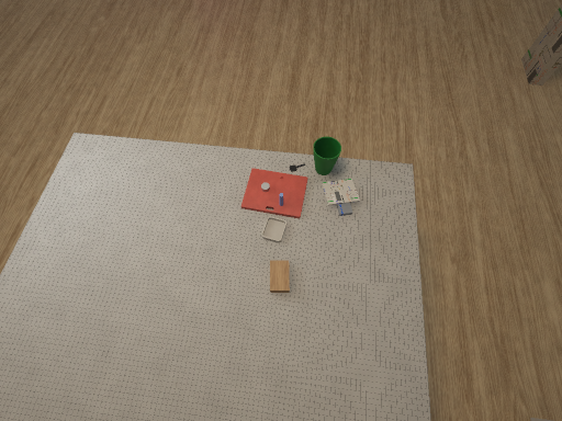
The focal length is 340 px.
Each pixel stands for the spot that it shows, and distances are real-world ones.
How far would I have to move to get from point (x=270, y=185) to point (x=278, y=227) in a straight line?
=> Approx. 14 cm
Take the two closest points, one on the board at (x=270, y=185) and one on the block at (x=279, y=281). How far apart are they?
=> Approx. 15 cm
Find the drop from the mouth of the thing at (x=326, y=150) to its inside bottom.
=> Approx. 11 cm
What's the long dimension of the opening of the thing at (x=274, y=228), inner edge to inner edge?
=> Approx. 6 cm
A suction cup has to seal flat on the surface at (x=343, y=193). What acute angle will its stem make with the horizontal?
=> Approx. 80°
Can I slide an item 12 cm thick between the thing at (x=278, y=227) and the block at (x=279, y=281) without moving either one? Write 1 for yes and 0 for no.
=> 0
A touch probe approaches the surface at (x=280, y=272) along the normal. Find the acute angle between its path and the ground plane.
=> Approx. 90°
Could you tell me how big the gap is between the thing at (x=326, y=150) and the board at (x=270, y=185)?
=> Approx. 4 cm
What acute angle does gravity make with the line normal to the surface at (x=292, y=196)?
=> Approx. 0°
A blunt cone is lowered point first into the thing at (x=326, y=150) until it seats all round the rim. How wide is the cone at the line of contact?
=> Approx. 8 cm
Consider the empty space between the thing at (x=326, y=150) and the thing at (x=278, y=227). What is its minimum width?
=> Approx. 20 cm
